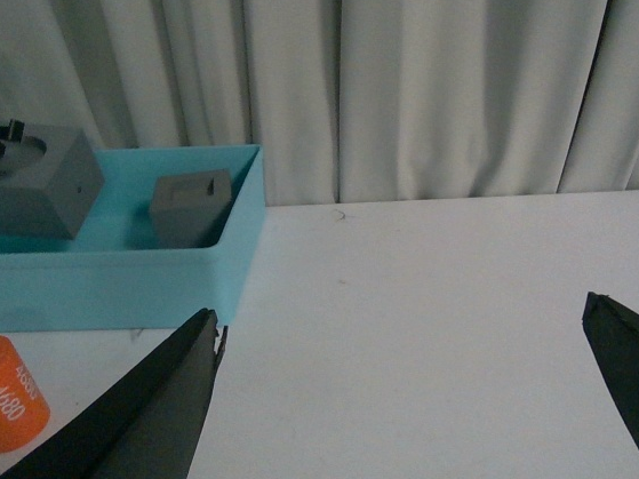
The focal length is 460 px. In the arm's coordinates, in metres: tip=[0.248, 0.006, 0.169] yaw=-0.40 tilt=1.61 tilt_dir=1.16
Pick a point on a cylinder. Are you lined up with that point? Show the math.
Cylinder: pixel (8, 392)
Spot straight below the gripper: below the picture
Offset right in the picture ≈ -0.264 m
Offset up in the picture ≈ 0.153 m
Picture right, in the arm's axes = (cos(yaw), sin(yaw)) = (cos(-0.40), sin(-0.40)) = (0.921, -0.389)
Picture up, in the arm's axes = (-sin(yaw), cos(yaw)) = (0.389, 0.921)
Move = offset right · picture right + offset up · picture up = -0.264 · (0.921, -0.389) + 0.153 · (0.389, 0.921) = (-0.184, 0.244) m
Goal = tip + move = (0.248, 0.006) + (-0.184, 0.244) = (0.064, 0.250) m
Distance to move = √((-0.184)² + 0.244²) = 0.306 m
Lined up (within 0.02 m)? 0.306 ≥ 0.02, so no
